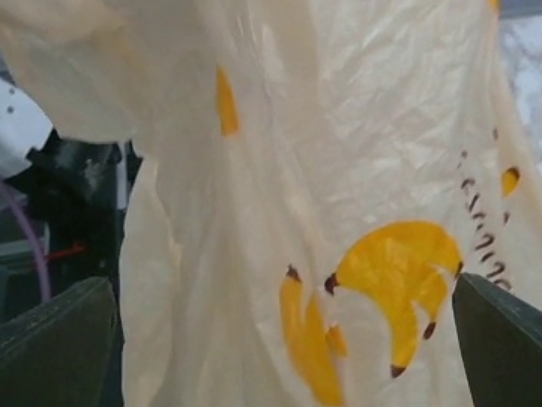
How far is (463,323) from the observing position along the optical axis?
0.440 ft

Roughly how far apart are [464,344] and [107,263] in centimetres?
52.8

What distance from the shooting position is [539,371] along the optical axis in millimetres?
90

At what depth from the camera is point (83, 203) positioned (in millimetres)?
563

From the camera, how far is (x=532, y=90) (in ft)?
2.383

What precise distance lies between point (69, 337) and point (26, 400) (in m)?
0.019

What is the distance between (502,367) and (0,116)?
1.581ft

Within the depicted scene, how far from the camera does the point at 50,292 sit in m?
0.605

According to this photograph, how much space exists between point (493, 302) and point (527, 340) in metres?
0.021

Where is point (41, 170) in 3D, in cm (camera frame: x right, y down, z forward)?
(-19.8, -2.8, 52.1)

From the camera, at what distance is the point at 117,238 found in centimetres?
63.4

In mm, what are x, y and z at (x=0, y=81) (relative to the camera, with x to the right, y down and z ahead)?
(-224, -101, 503)

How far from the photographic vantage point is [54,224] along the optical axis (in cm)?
60.1

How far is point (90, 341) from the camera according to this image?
0.428ft

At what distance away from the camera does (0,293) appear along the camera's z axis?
0.614 meters

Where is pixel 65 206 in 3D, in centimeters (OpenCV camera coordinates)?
(-19.0, 0.3, 55.9)
